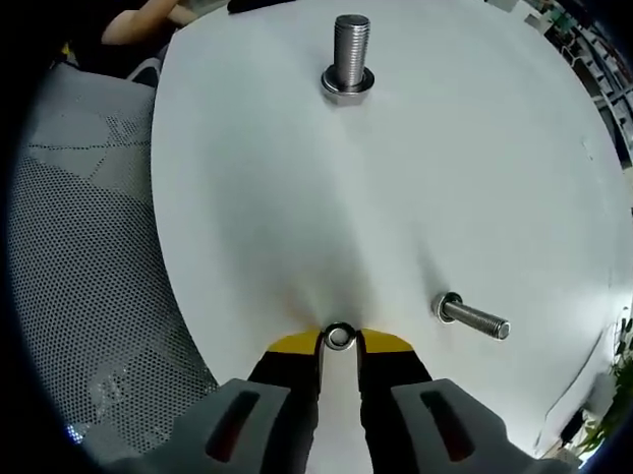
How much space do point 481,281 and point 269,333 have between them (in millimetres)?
161

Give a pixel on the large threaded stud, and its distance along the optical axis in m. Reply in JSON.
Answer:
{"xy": [349, 55], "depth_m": 0.085}

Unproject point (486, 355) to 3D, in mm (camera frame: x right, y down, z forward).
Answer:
(147, 105, 120)

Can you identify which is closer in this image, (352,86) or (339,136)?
(352,86)

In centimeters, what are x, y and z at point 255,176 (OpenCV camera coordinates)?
(-4.1, -4.1, 13.7)

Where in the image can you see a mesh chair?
(83, 258)

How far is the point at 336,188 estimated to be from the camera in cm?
13.4

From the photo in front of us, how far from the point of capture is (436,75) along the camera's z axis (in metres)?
0.138

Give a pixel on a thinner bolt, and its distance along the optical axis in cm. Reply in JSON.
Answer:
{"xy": [472, 318], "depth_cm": 8.0}

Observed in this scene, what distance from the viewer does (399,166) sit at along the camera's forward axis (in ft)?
0.437

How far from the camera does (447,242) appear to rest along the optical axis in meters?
0.128

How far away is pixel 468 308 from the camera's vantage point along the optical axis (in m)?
0.090

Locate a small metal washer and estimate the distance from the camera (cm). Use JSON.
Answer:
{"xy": [339, 329], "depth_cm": 12.6}

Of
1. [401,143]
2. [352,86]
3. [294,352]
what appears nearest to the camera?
[294,352]

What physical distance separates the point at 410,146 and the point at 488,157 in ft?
0.267

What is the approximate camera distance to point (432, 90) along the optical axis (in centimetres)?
13.7

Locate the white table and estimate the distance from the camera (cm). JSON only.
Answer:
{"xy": [419, 177], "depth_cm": 13.2}

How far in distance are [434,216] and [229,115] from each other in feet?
0.567

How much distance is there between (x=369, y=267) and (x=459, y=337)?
0.095 metres

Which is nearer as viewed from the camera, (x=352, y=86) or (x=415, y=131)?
(x=352, y=86)

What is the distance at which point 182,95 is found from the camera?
5.80 inches

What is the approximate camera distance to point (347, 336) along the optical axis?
4.94 inches
